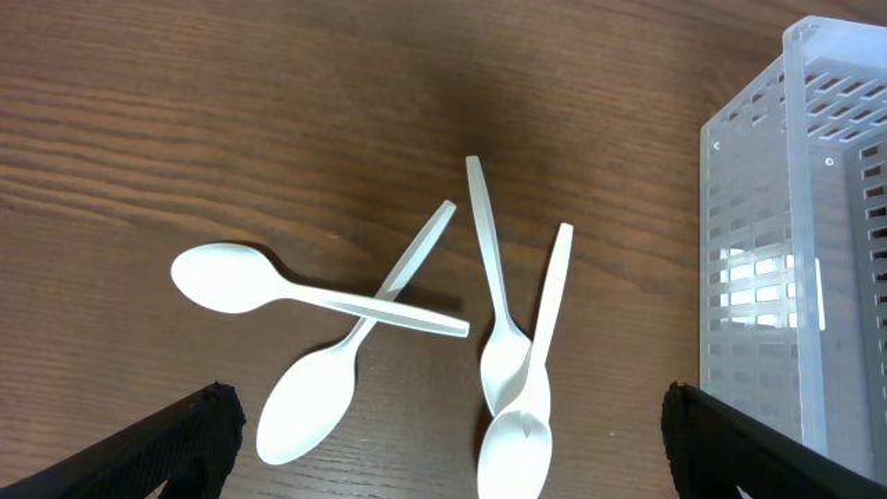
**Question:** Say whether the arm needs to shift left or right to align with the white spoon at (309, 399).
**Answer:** left

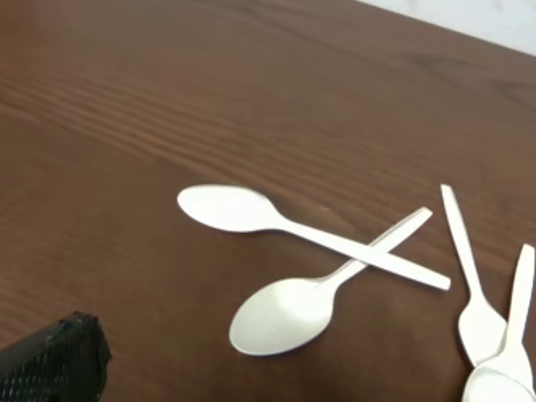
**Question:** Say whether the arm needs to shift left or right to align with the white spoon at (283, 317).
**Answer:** left

